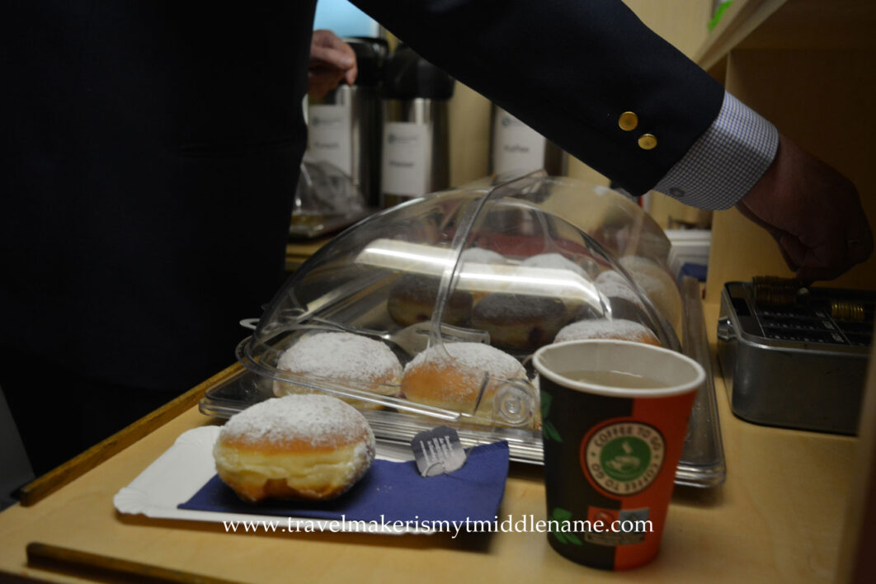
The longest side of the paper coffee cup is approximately 98 millimeters.
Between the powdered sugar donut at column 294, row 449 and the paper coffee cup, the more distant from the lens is the powdered sugar donut.
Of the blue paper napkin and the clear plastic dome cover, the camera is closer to the blue paper napkin.
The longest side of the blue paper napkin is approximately 160 millimeters.
